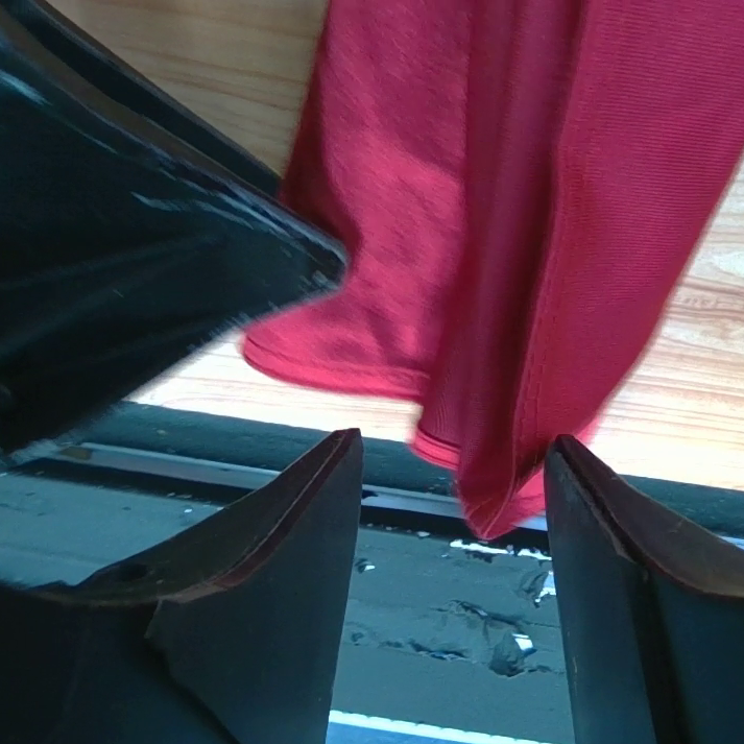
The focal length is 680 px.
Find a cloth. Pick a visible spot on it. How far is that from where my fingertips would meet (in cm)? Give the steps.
Where the fingertips would meet: at (449, 451), depth ≈ 14.9 cm
Cloth: at (528, 128), depth ≈ 14.0 cm
Ahead = object depth - fingertip depth = 14.0 - 14.9 = -0.9 cm
Right of the fingertips ≈ 1.6 cm
Down from the fingertips ≈ -6.8 cm
Total distance = √(ahead² + right² + down²) = √((-0.9)² + 1.6² + (-6.8)²) = 7.0 cm
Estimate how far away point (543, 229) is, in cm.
14.6
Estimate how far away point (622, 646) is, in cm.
8.0
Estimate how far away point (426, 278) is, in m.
0.171
